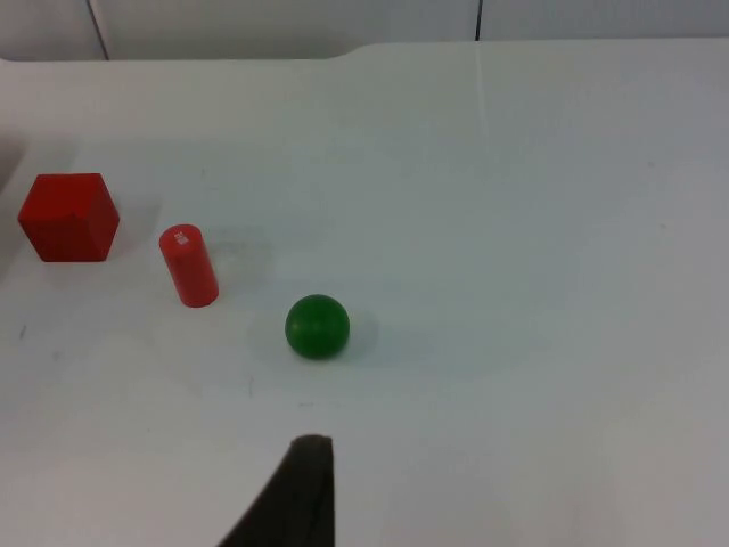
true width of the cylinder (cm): 2.9
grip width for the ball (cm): 4.3
